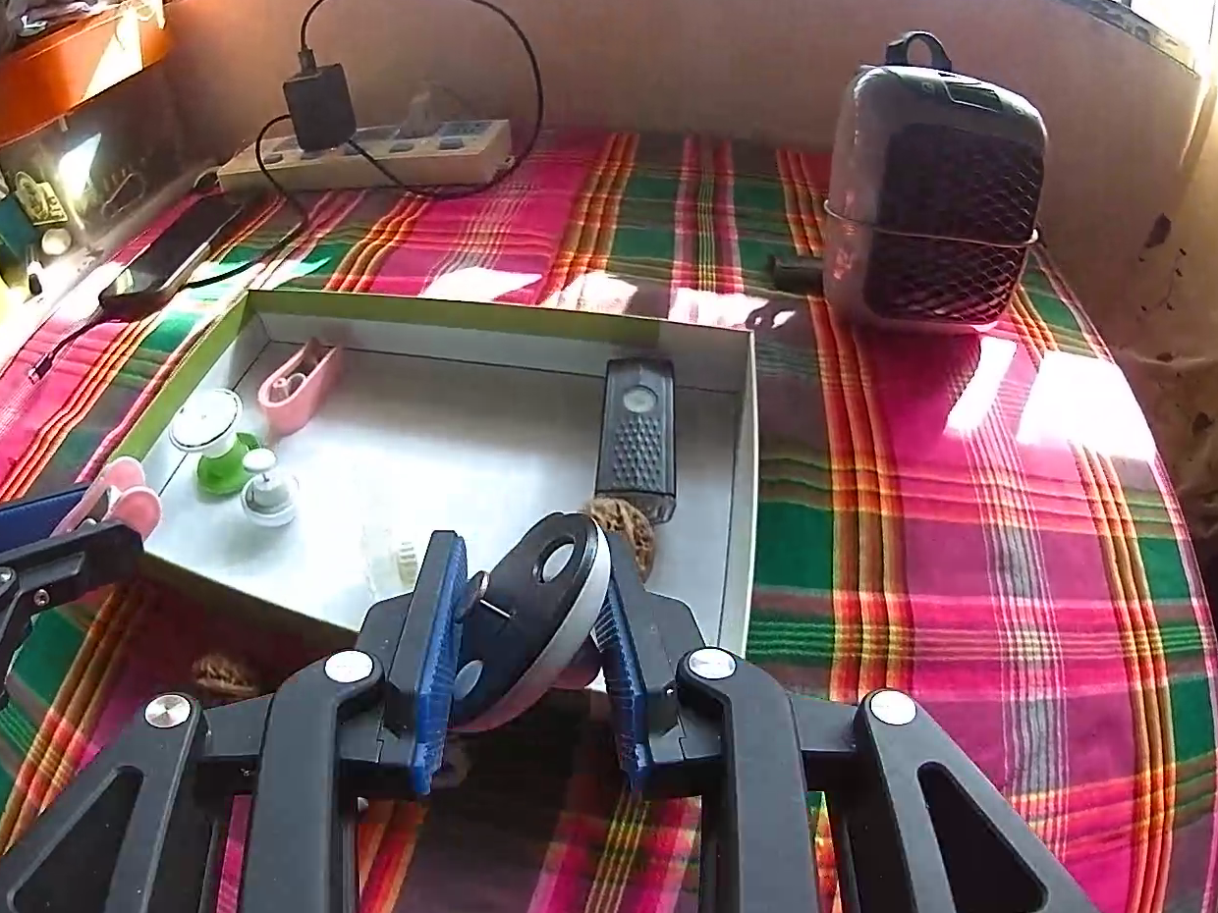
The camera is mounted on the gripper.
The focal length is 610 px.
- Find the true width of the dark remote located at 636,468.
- Around 0.026 metres
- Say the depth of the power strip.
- Around 0.413 metres
